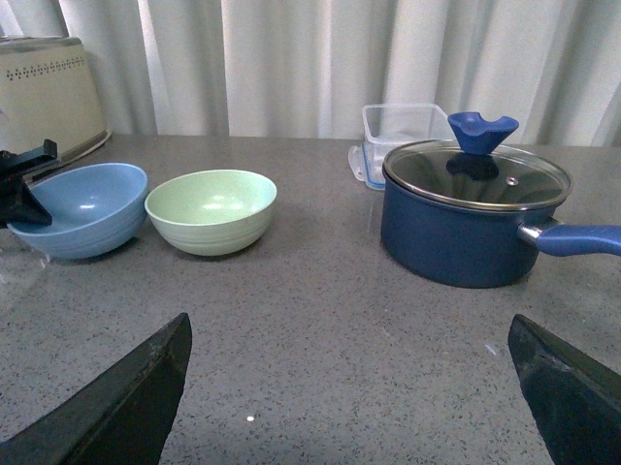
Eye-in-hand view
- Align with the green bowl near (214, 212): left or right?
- left
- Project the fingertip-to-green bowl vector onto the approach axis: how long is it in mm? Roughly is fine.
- roughly 339 millimeters
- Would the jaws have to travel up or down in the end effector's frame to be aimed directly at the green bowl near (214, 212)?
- down
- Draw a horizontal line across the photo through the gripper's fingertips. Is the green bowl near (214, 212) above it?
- yes
